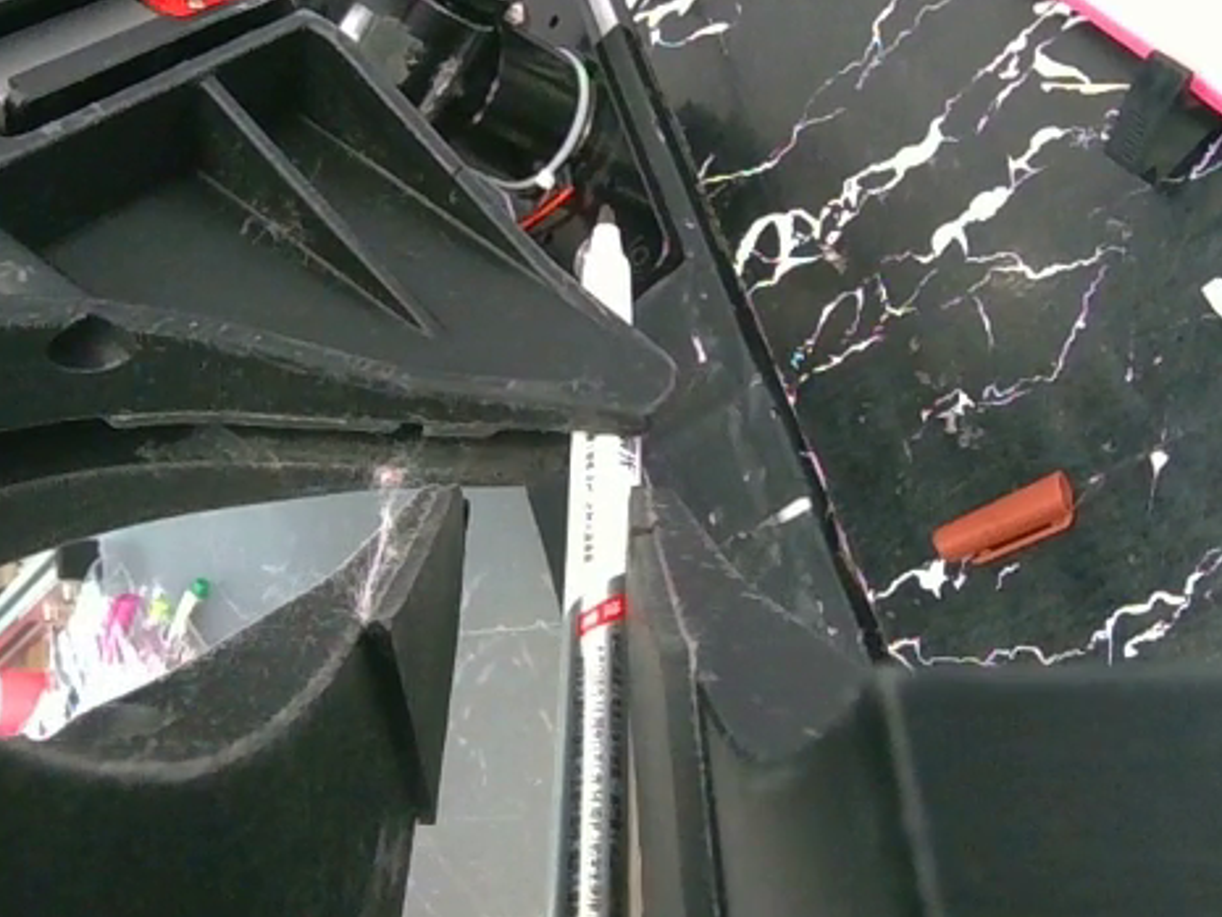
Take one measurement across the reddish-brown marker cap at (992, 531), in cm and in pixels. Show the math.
Physical size ~ 4.2 cm
Endpoints: (938, 556), (1070, 496)
Size in the image = sqrt((1070 - 938)**2 + (556 - 496)**2) = 145 px
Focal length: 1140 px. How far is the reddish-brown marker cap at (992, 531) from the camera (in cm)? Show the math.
Depth = focal length * physical size / size in the image = 1140 * 4.2 / 145 = 33.0 cm
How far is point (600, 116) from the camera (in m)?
0.487
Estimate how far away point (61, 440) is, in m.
0.150
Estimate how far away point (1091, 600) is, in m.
0.314
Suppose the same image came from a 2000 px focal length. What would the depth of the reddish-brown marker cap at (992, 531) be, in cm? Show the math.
Depth = focal length * physical size / size in the image = 2000 * 4.2 / 145 = 57.9 cm
